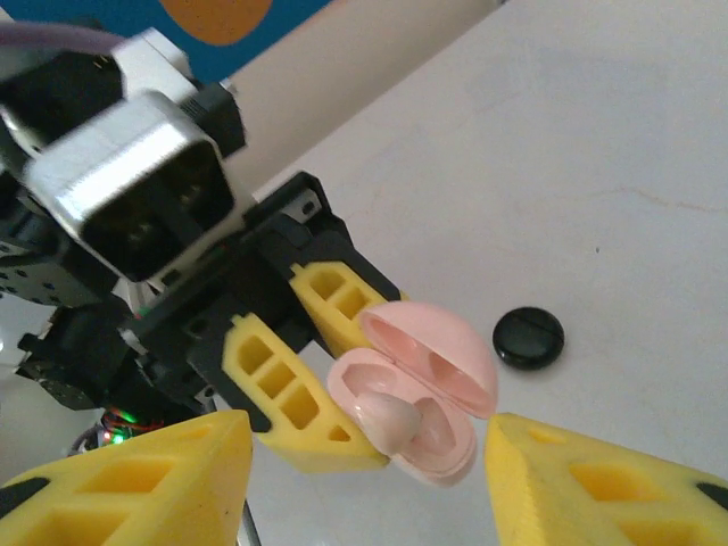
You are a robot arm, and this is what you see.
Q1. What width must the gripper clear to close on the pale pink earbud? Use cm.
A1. 1.7

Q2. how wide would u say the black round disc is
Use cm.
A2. 4.8

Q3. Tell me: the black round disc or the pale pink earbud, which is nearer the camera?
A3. pale pink earbud

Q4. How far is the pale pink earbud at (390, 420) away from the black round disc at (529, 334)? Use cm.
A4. 23.5

